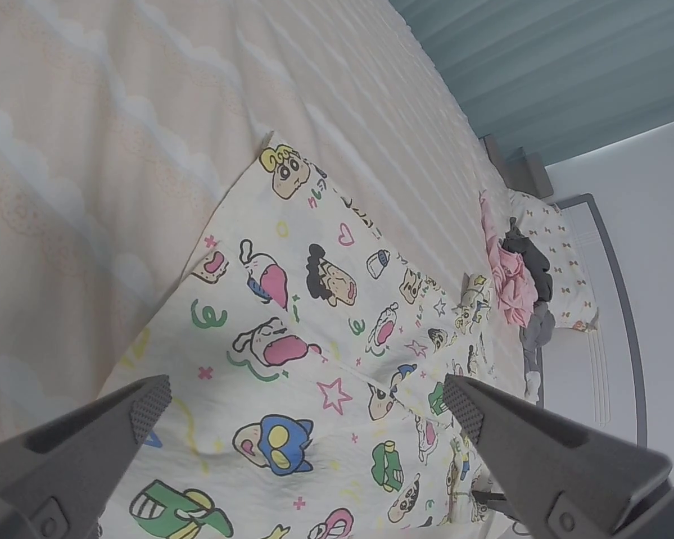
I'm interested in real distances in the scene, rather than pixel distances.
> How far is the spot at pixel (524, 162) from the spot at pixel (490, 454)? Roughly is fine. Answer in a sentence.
The actual distance between the spot at pixel (524, 162) and the spot at pixel (490, 454) is close to 193 cm.
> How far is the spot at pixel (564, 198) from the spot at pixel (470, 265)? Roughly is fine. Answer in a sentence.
The actual distance between the spot at pixel (564, 198) and the spot at pixel (470, 265) is close to 145 cm.
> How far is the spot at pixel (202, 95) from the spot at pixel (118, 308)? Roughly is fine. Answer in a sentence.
The actual distance between the spot at pixel (202, 95) and the spot at pixel (118, 308) is close to 15 cm.
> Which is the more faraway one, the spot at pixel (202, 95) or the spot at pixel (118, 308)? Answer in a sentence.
In this photo, of the spot at pixel (202, 95) and the spot at pixel (118, 308), the more distant one is the spot at pixel (202, 95).
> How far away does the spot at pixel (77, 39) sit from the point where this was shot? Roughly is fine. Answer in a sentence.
The photo places the spot at pixel (77, 39) at a depth of 10 cm.
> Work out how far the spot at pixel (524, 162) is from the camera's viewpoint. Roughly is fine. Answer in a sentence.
Measured from the camera, the spot at pixel (524, 162) is 152 cm away.
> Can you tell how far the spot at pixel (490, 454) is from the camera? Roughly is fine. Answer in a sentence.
The spot at pixel (490, 454) sits 7 cm from the camera.
